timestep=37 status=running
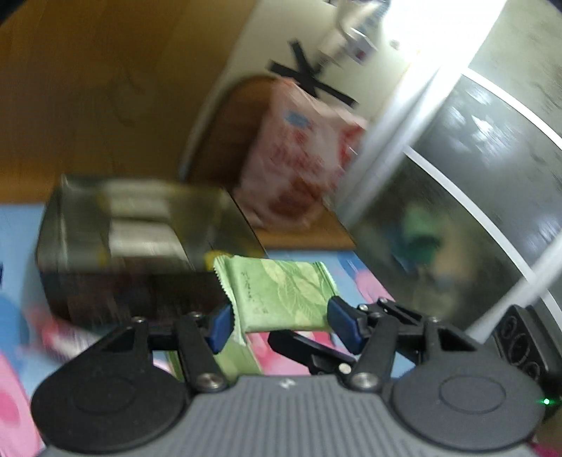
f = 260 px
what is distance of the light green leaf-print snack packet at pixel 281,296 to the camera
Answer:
14.9 cm
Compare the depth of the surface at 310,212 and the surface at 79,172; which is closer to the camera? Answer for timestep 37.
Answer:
the surface at 79,172
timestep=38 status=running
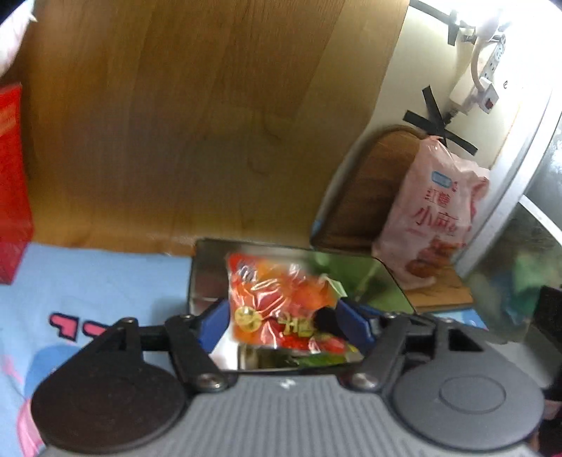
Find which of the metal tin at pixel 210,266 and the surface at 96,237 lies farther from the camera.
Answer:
the surface at 96,237
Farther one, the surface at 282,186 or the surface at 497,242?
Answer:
the surface at 497,242
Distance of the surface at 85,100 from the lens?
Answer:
17.9 cm
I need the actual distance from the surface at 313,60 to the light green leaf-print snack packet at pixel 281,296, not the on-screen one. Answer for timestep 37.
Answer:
39.3 cm
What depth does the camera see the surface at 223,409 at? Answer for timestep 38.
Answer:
5.0 cm
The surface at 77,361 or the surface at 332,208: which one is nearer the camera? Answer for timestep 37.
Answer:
the surface at 77,361
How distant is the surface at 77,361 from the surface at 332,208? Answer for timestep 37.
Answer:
64.1 cm
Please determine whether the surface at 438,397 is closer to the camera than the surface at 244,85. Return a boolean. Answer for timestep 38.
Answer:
true
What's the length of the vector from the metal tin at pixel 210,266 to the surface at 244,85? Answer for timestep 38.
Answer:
17.9 cm
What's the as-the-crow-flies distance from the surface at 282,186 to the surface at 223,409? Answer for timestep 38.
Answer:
30.7 cm
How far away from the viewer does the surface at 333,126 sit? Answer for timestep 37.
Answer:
38.3 cm
